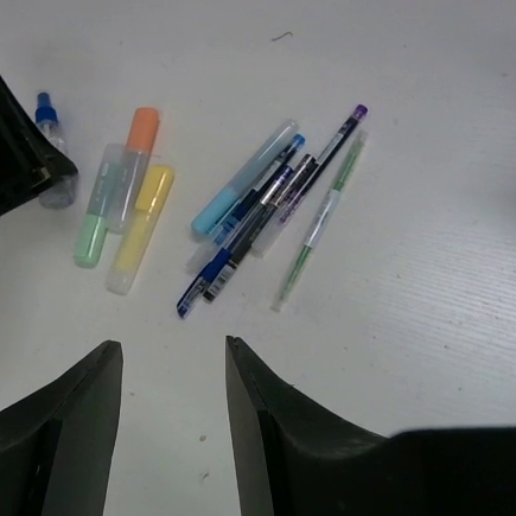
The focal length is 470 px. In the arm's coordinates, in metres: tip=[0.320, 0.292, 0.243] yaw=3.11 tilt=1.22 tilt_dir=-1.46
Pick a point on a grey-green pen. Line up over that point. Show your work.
Grey-green pen: pixel (320, 225)
Where the gripper would land: (296, 400)
Gap right in the image ≈ 0.032 m
Gap up in the image ≈ 0.126 m
Image right, in the arm's axes = (cos(yaw), sin(yaw)) = (cos(3.11), sin(3.11)) = (-1.000, 0.032)
Image up, in the arm's axes = (-sin(yaw), cos(yaw)) = (-0.032, -1.000)
Move = gap right × image right + gap up × image up = 0.032 × (-1.000, 0.032) + 0.126 × (-0.032, -1.000) = (-0.036, -0.125) m
Goal = tip + move = (0.320, 0.292) + (-0.036, -0.125) = (0.284, 0.167) m
Distance to move = √((-0.036)² + (-0.125)²) = 0.130 m
Lined up before moving (within 0.02 m)? 0.130 ≥ 0.02, so no
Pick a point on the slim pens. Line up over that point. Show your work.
Slim pens: pixel (265, 208)
Where the gripper would land: (296, 400)
Gap right in the image ≈ -0.009 m
Gap up in the image ≈ 0.150 m
Image right, in the arm's axes = (cos(yaw), sin(yaw)) = (cos(3.11), sin(3.11)) = (-1.000, 0.032)
Image up, in the arm's axes = (-sin(yaw), cos(yaw)) = (-0.032, -1.000)
Move = gap right × image right + gap up × image up = -0.009 × (-1.000, 0.032) + 0.150 × (-0.032, -1.000) = (0.004, -0.150) m
Goal = tip + move = (0.320, 0.292) + (0.004, -0.150) = (0.324, 0.142) m
Distance to move = √(0.004² + (-0.150)²) = 0.150 m
Lined up before moving (within 0.02 m)? 0.150 ≥ 0.02, so no
